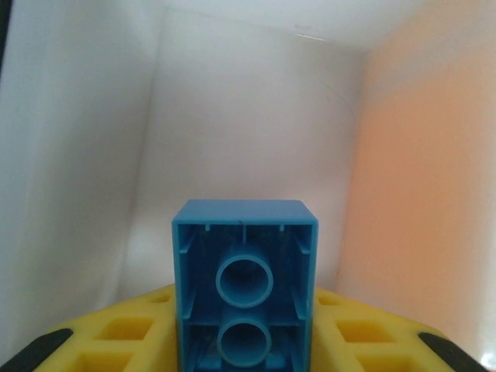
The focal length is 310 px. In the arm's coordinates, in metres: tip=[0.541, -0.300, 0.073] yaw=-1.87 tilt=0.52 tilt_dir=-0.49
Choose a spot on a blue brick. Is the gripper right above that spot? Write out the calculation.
Blue brick: pixel (245, 253)
Going straight down, the gripper lands at: (245, 299)
Gap right in the image ≈ -0.002 m
Gap up in the image ≈ 0.017 m
Image right, in the arm's axes = (cos(yaw), sin(yaw)) = (cos(-1.87), sin(-1.87)) = (-0.295, -0.956)
Image up, in the arm's axes = (-sin(yaw), cos(yaw)) = (0.956, -0.295)
Move = gap right × image right + gap up × image up = -0.002 × (-0.295, -0.956) + 0.017 × (0.956, -0.295) = (0.017, -0.003) m
New position = tip + move = (0.541, -0.300) + (0.017, -0.003) = (0.558, -0.303) m
Length of the move = √(0.017² + (-0.003)²) = 0.017 m
Lined up (within 0.02 m)? 0.017 < 0.02, so yes
